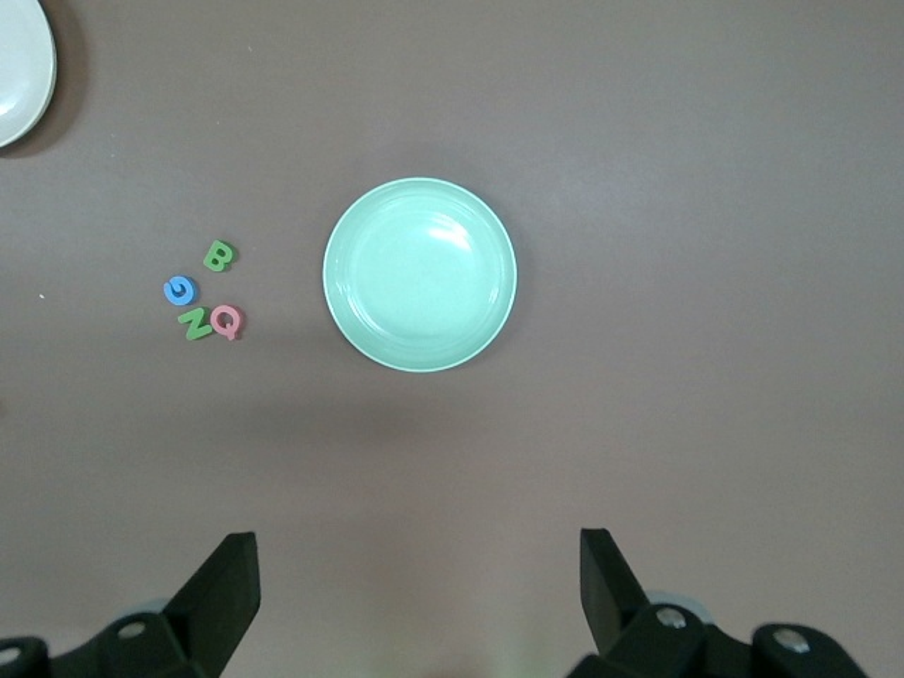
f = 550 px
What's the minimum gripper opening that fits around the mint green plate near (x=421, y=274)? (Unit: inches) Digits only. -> 7.8
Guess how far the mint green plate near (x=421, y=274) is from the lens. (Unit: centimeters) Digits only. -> 58.0
